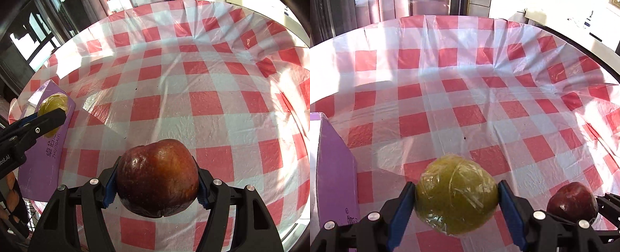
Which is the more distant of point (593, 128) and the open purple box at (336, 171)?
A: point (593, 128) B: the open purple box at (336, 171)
A

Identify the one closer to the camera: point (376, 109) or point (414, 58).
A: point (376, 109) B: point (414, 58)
A

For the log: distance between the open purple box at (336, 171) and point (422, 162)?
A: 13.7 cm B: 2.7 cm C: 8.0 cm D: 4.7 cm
A

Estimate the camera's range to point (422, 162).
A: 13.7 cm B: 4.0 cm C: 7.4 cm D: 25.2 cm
D

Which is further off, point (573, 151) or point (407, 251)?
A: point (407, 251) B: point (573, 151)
B

